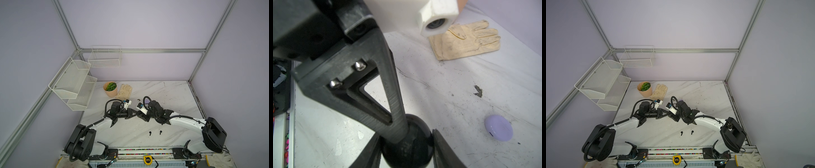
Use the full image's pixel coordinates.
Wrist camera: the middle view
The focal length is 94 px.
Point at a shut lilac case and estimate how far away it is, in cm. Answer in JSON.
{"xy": [498, 127], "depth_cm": 20.0}
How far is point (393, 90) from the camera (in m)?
0.070
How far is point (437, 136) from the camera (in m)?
0.081
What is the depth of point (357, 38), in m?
0.061
